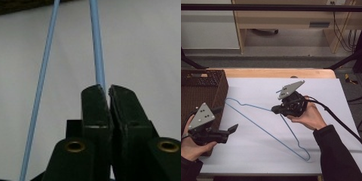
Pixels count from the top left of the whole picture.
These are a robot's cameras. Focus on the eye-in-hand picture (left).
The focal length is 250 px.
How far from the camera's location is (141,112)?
0.085 meters

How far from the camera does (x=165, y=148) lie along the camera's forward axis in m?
0.073

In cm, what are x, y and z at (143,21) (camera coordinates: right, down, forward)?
(7.4, -9.8, 35.6)

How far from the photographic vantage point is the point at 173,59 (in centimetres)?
32.7

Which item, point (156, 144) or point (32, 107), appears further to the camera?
point (32, 107)

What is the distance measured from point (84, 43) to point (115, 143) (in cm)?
26.1

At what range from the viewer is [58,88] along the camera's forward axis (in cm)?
29.8

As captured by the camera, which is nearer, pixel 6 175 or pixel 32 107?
pixel 6 175

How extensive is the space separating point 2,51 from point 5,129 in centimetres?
10.7

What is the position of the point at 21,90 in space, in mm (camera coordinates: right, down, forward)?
(-82, 0, 294)

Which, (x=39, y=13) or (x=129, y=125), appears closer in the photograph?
(x=129, y=125)

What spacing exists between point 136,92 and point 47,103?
10.5cm

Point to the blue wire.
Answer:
[97,51]

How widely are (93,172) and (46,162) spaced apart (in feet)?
0.673

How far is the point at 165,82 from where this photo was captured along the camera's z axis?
0.310m

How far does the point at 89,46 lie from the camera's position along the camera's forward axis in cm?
33.0

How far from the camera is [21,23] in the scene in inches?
13.48

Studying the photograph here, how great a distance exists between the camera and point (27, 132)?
27.1 cm
